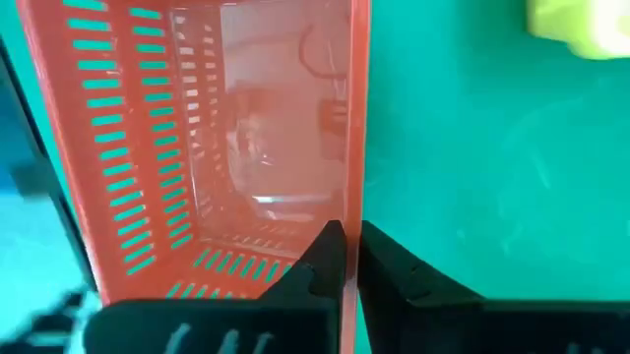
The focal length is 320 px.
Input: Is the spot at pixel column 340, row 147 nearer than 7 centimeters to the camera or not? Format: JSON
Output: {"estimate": false}
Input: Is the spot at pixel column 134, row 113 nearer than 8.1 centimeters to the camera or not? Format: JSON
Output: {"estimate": false}
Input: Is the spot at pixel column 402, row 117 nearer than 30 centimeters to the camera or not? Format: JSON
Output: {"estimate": true}
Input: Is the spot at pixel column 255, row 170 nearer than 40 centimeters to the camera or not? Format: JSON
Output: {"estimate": true}
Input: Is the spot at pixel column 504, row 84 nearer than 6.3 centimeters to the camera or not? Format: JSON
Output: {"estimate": false}
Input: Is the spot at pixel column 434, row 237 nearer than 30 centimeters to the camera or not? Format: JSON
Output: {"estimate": true}
